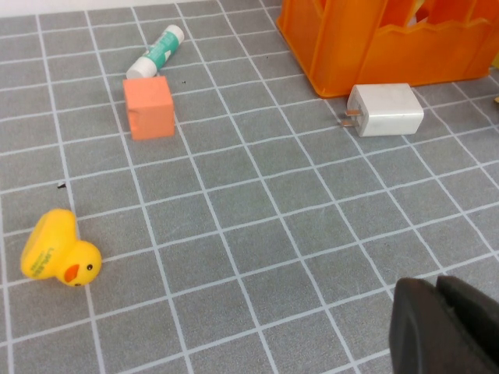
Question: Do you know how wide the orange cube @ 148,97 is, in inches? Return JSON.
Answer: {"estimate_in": 1.4}

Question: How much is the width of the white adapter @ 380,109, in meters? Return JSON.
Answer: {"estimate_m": 0.067}

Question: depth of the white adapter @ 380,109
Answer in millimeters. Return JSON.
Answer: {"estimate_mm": 420}

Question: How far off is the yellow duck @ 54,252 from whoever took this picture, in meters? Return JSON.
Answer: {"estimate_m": 0.288}

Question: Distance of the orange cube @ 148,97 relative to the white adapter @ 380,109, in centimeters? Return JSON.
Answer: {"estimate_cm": 20.1}

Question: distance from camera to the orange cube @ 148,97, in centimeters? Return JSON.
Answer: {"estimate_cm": 38.3}

